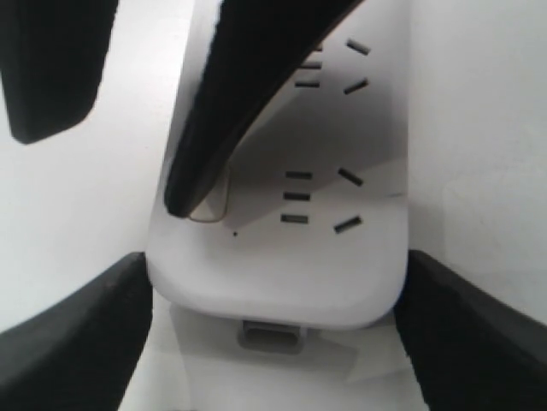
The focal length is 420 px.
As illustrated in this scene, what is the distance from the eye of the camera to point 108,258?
0.476ft

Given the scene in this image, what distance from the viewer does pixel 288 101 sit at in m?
0.125

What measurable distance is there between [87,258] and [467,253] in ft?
0.414

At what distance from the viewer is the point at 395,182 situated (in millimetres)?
113

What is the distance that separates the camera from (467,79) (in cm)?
15.7

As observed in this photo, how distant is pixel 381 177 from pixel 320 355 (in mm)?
58

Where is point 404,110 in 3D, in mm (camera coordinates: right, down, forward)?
(38, -22, 121)

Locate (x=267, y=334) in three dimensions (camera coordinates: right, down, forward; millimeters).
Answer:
(-1, 45, 129)

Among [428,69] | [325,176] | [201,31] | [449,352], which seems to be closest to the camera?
[449,352]

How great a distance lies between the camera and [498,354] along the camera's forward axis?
0.076m

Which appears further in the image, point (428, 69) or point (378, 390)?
point (428, 69)

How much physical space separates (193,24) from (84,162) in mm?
66

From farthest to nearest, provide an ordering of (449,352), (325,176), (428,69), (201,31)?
(428,69) → (201,31) → (325,176) → (449,352)

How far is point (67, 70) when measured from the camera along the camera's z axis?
0.102 meters

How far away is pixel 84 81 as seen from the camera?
0.109m

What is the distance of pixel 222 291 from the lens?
0.108m

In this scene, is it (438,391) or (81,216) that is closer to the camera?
(438,391)

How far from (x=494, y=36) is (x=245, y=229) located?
0.408ft

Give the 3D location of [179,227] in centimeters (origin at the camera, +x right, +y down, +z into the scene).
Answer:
(-2.5, 1.1, 11.5)

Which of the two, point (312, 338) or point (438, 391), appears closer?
point (438, 391)

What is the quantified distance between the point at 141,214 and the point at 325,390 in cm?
8.3

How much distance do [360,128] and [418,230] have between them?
43 mm

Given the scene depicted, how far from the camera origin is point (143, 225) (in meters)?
0.148
